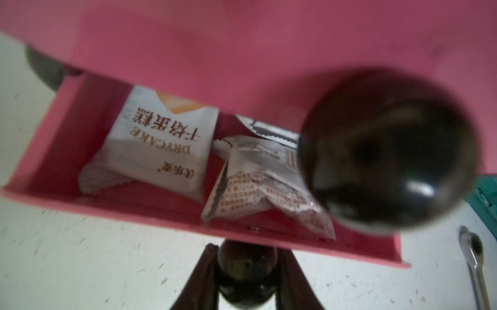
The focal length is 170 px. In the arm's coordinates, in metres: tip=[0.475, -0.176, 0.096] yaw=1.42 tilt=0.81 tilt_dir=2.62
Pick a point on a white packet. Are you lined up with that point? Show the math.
White packet: at (175, 131)
Where the gripper would land if it went straight down: (248, 252)
Error right in the image ≈ -0.043 m
Error up in the image ≈ 0.061 m
Image right, in the arm's axes = (cos(yaw), sin(yaw)) = (cos(1.42), sin(1.42)) = (0.150, 0.989)
Image up, in the arm's axes = (-sin(yaw), cos(yaw)) = (-0.989, 0.150)
Move = error right · image right + error up · image up = -0.043 · (0.150, 0.989) + 0.061 · (-0.989, 0.150) = (-0.067, -0.033) m
New position = tip + move = (0.475, -0.176) + (-0.067, -0.033) = (0.408, -0.209) m
Length of the move = √((-0.067)² + (-0.033)²) = 0.075 m
Lined up (within 0.02 m)? 0.075 ≥ 0.02, so no
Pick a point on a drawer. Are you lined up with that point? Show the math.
Drawer: at (71, 128)
Where the gripper would land if it went straight down: (248, 252)
Error right in the image ≈ -0.079 m
Error up in the image ≈ 0.051 m
Image right, in the arm's axes = (cos(yaw), sin(yaw)) = (cos(1.42), sin(1.42)) = (0.150, 0.989)
Image up, in the arm's axes = (-sin(yaw), cos(yaw)) = (-0.989, 0.150)
Move = error right · image right + error up · image up = -0.079 · (0.150, 0.989) + 0.051 · (-0.989, 0.150) = (-0.062, -0.070) m
New position = tip + move = (0.475, -0.176) + (-0.062, -0.070) = (0.413, -0.246) m
Length of the move = √((-0.062)² + (-0.070)²) = 0.094 m
Lined up (within 0.02 m)? 0.094 ≥ 0.02, so no
